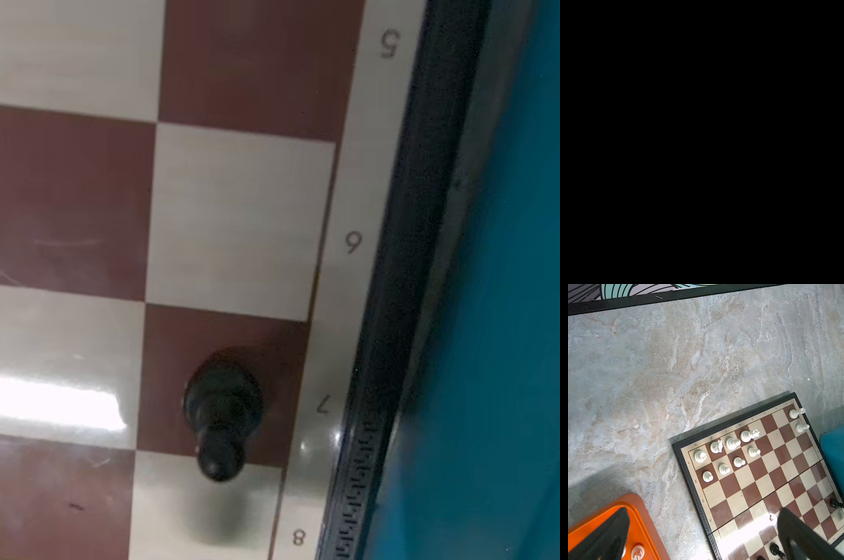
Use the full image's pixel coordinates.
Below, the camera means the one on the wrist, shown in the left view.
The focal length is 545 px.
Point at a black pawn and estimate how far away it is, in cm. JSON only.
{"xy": [219, 404], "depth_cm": 10.0}
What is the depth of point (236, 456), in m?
0.09
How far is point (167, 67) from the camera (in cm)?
9.1
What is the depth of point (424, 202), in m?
0.10
